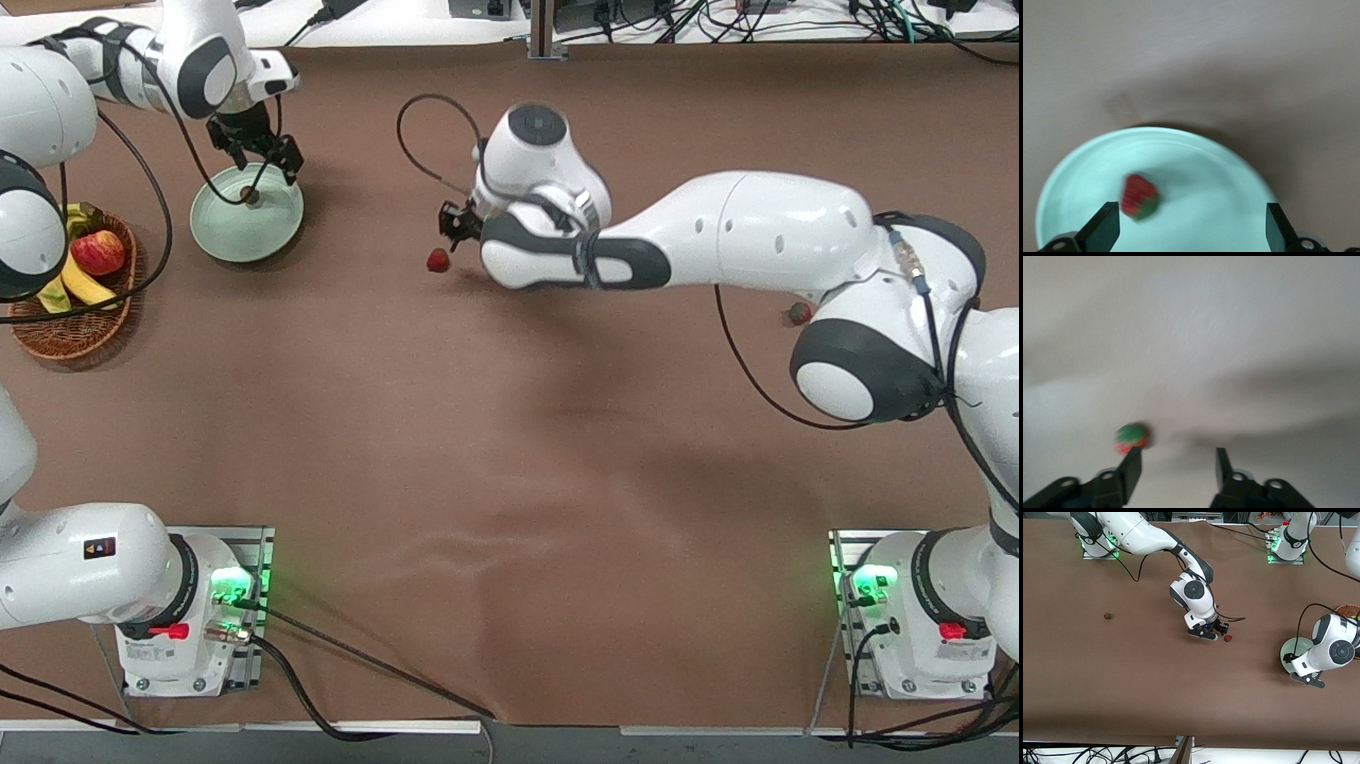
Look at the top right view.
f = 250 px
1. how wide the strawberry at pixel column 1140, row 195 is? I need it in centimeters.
3.1
